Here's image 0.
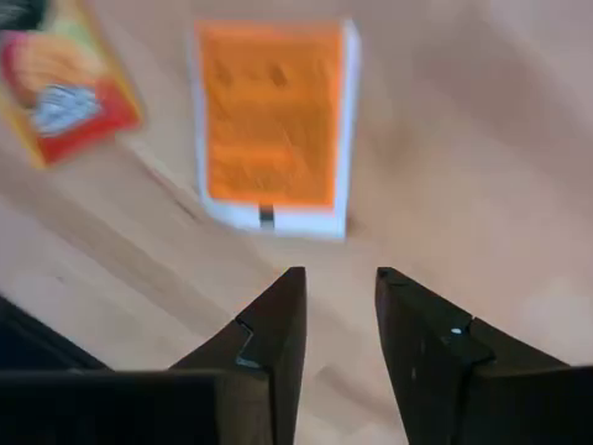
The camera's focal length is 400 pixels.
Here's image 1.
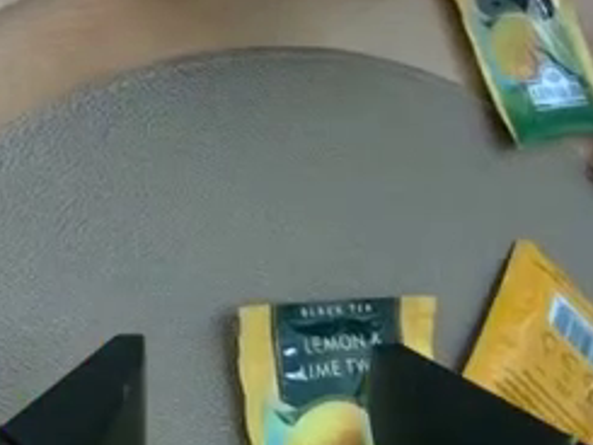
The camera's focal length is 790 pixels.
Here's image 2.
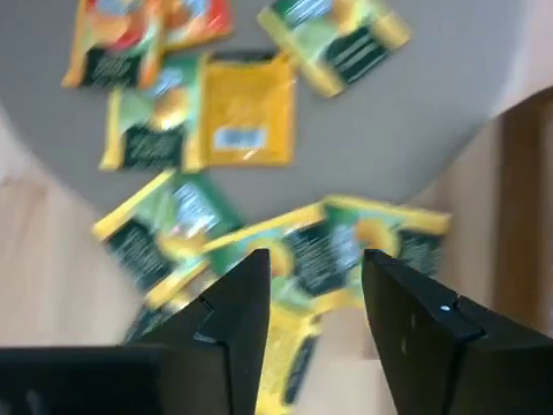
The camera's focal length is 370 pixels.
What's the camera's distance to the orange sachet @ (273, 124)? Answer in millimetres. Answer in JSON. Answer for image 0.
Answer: {"result_mm": 160}
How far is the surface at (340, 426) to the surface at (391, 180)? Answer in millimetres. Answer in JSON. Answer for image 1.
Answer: {"result_mm": 80}
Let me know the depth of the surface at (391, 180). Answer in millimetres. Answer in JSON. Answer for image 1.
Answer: {"result_mm": 248}
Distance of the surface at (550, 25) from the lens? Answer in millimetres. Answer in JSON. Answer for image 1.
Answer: {"result_mm": 306}
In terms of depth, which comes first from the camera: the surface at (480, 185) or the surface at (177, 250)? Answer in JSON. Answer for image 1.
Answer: {"result": "surface at (177, 250)"}
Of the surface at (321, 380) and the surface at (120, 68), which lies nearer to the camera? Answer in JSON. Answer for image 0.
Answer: {"result": "surface at (120, 68)"}
